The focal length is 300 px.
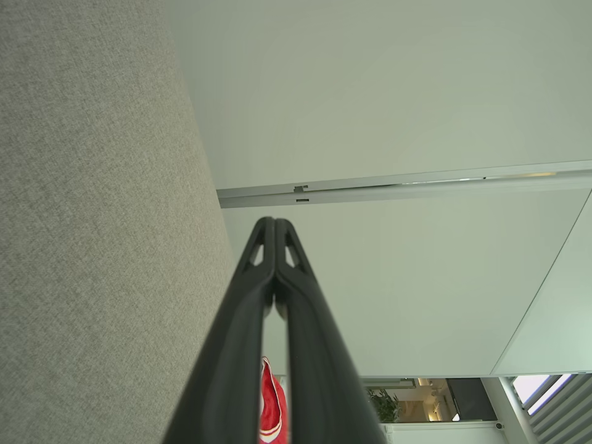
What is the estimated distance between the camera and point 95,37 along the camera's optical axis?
180 millimetres

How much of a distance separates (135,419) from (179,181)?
20.1 cm

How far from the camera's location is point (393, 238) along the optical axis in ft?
2.831

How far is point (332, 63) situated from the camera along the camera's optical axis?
570mm

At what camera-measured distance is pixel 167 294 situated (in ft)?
0.839

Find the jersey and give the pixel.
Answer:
(272, 401)

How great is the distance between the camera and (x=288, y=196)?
0.780 meters

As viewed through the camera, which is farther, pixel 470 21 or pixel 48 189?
pixel 470 21

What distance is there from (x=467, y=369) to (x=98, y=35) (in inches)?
59.84

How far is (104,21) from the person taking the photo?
18.8 centimetres

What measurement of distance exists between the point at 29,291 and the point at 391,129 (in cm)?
66.3

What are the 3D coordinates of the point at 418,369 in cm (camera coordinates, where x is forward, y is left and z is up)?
(126.6, -48.0, -58.2)

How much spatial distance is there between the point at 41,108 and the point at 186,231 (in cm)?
18.0

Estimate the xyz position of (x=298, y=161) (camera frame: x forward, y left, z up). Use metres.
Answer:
(0.715, -0.004, 0.142)

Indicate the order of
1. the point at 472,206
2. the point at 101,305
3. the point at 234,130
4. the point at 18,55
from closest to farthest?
the point at 18,55 → the point at 101,305 → the point at 234,130 → the point at 472,206

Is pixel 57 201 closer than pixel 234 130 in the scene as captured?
Yes

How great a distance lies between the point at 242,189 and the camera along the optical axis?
770mm

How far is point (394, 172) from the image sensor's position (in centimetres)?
73.2
